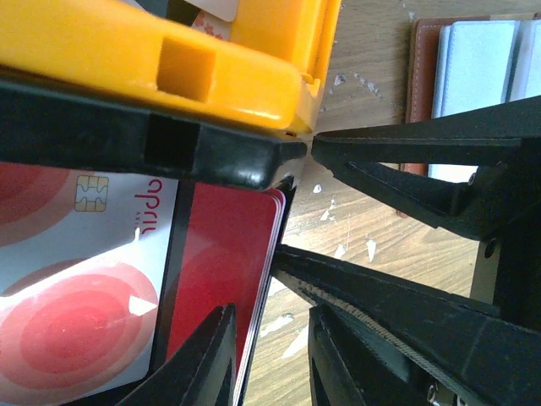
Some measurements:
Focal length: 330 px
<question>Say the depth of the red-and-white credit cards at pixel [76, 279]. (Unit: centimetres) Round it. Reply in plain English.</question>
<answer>It's about 11 centimeters away.</answer>
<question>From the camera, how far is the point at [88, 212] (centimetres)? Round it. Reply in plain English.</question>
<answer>Estimated at 10 centimeters.</answer>
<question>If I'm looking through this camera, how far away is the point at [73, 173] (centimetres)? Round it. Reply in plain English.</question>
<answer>It's 10 centimeters away.</answer>
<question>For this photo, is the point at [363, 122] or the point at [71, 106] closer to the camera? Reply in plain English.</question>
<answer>The closer one is the point at [71, 106].</answer>
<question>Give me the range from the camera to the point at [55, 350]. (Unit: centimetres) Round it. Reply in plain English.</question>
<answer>The point at [55, 350] sits about 11 centimeters away.</answer>
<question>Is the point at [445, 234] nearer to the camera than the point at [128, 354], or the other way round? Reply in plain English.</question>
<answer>The point at [128, 354], it seems.</answer>
